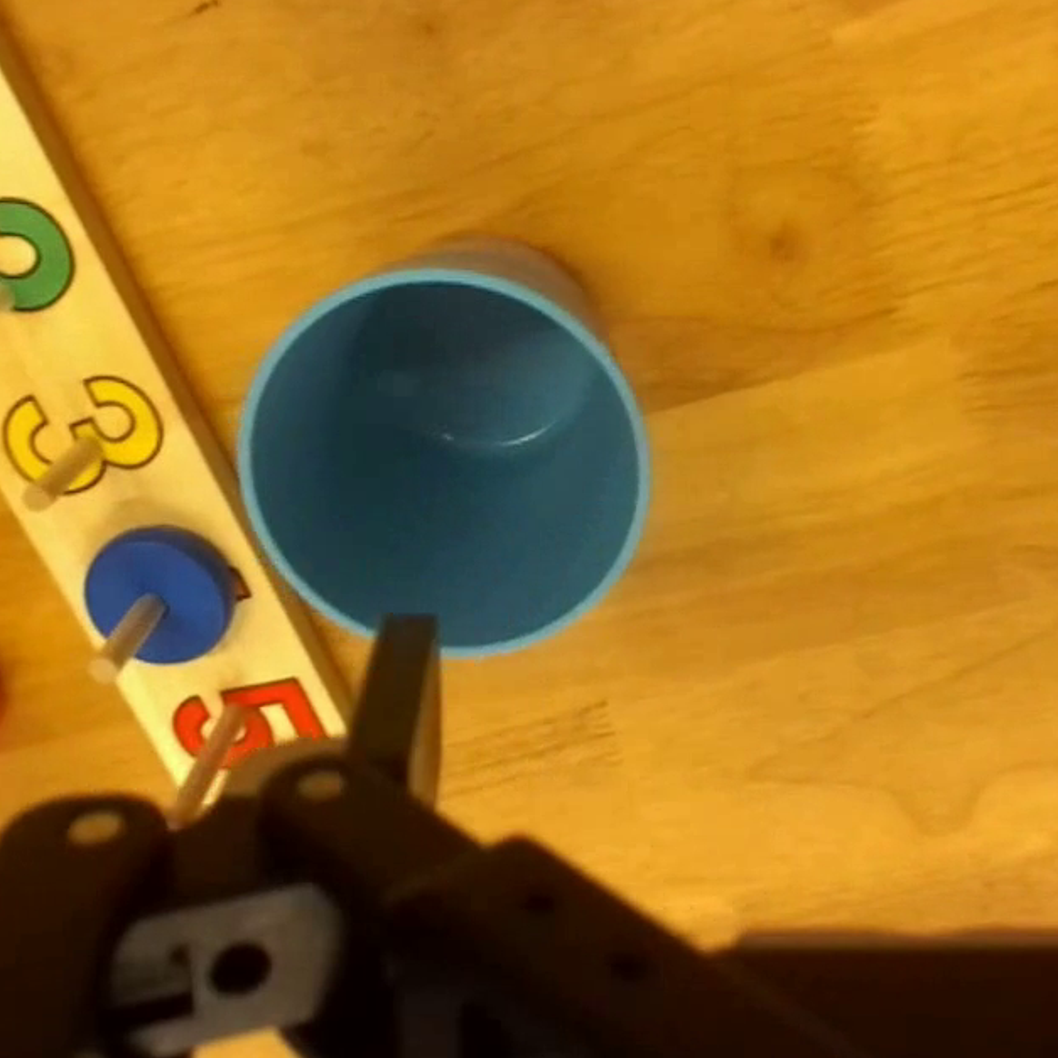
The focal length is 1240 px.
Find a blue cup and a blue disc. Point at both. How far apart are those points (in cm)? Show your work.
Blue cup: at (446, 469), depth ≈ 30.9 cm
Blue disc: at (161, 562), depth ≈ 31.4 cm
Offset across the image ≈ 7.6 cm
Depth offset = 31.4 − 30.9 = 0.5 cm
Distance = √(offset across the image² + depth offset²) = √(7.6² + 0.5²) = 7.6 cm
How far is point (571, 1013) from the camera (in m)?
0.080
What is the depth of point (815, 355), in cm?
30.2
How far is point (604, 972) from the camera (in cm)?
8.3
